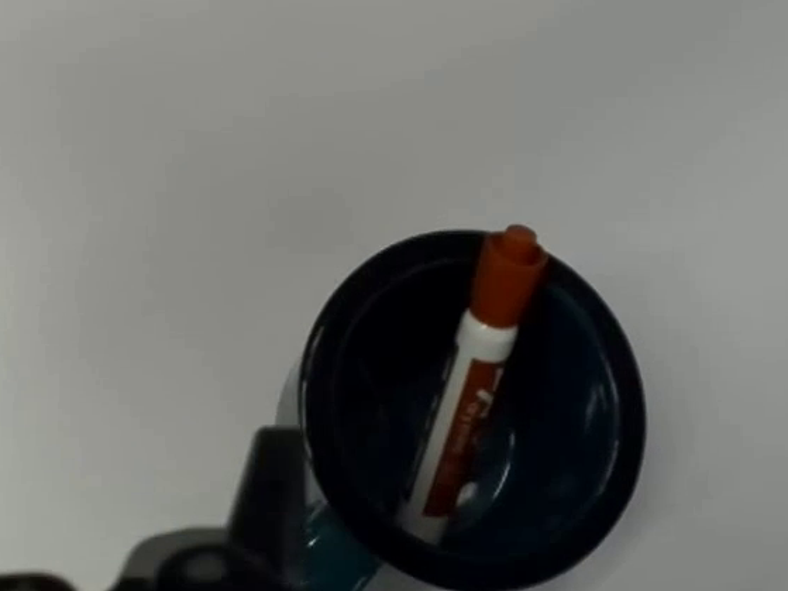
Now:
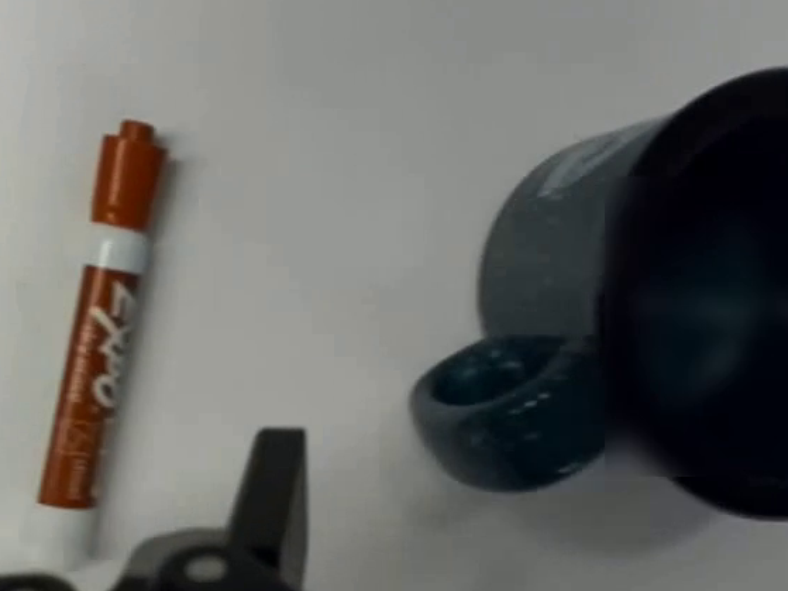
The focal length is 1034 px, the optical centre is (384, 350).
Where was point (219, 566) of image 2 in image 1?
on the gripper
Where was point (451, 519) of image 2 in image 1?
out of view
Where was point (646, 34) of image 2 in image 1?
hidden
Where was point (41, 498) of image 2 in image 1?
out of view
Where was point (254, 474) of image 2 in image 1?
on the gripper
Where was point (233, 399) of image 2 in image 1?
out of view
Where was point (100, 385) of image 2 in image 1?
out of view
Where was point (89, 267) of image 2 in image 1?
out of view
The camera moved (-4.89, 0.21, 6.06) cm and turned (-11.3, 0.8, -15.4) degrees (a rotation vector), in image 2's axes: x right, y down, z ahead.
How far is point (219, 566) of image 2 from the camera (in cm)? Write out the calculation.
Match in image 1: it moves with the camera, so can't triangulate
Estimated depth ≈ 11.5 cm
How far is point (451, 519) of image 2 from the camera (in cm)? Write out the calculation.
Match in image 1: out of view, so can't triangulate
Estimated depth ≈ 31.8 cm
